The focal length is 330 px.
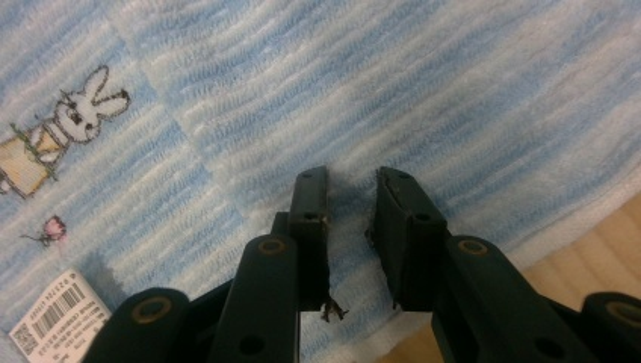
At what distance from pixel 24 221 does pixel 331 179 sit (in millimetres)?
124

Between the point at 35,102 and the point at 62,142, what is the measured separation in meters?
0.020

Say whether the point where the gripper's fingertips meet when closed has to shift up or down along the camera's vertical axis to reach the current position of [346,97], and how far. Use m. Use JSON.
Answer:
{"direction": "up", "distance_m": 0.038}

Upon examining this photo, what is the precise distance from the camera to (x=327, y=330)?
3.93 inches

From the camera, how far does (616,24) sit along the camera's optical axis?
11.5 centimetres

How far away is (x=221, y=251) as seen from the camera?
0.105 meters

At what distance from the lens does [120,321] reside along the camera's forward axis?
0.056 m

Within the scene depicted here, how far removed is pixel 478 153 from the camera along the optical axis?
118 millimetres

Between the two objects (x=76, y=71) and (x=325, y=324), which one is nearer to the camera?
(x=325, y=324)

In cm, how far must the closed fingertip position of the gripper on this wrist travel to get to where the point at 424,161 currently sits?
3.0

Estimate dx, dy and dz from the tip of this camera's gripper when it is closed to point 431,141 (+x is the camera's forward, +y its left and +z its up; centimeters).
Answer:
(0.7, -3.2, 2.1)

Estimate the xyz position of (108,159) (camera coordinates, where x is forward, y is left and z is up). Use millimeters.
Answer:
(127, 82, 8)

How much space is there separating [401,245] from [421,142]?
51 millimetres

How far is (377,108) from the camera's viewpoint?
0.399 feet

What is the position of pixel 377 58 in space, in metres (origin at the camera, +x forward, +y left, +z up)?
(0.121, -0.021, 0.045)

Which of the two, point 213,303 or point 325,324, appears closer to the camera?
point 213,303

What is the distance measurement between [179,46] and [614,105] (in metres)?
0.160

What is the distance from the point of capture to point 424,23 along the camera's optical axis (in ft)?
0.391

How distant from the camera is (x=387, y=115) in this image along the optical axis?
121mm

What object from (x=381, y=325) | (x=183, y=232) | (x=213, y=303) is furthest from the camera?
(x=183, y=232)

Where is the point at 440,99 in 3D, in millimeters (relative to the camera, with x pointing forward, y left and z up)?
(120, -44, 30)

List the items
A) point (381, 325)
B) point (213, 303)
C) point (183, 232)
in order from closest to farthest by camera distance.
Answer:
point (213, 303) < point (381, 325) < point (183, 232)

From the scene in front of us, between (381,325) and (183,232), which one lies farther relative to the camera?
(183,232)

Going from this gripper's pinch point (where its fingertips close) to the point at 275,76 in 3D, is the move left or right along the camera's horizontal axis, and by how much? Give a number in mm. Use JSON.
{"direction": "left", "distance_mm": 25}

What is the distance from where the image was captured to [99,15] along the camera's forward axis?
0.126 m

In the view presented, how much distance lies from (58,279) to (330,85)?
12.9 cm

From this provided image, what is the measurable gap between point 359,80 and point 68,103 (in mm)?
114
